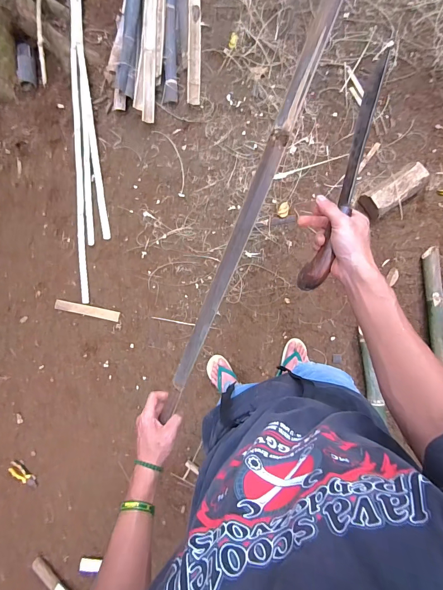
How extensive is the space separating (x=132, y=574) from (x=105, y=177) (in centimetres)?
159.4

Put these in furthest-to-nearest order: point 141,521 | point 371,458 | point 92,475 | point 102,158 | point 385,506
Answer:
point 102,158 → point 92,475 → point 141,521 → point 371,458 → point 385,506

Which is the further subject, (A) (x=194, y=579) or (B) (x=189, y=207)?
(B) (x=189, y=207)

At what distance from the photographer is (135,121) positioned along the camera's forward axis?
164.5 cm

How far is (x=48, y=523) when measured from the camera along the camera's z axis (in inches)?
56.11

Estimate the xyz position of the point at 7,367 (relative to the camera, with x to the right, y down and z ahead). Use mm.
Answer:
(-1033, 349, 1547)

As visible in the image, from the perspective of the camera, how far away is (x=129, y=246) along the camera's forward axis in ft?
5.13

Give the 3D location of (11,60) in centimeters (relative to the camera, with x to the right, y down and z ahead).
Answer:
(-111.1, -124.4, 169.9)

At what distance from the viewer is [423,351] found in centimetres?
40.5

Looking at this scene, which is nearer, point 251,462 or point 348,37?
point 251,462

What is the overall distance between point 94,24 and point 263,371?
2.02 meters

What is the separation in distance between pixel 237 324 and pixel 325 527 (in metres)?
1.25

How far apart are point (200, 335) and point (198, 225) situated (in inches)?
43.13

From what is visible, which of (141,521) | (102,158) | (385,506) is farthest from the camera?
(102,158)

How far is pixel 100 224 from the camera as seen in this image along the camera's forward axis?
5.201 feet

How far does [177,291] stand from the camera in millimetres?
1533

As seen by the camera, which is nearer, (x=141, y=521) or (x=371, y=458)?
(x=371, y=458)

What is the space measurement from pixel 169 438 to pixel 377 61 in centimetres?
200.8

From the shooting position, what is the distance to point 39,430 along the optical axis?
1486 mm

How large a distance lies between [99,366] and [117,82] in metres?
1.38

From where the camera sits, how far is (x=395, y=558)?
0.662 ft

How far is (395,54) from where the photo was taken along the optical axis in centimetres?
164.3

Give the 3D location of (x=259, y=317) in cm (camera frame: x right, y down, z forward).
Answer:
(17.7, 10.4, 148.1)
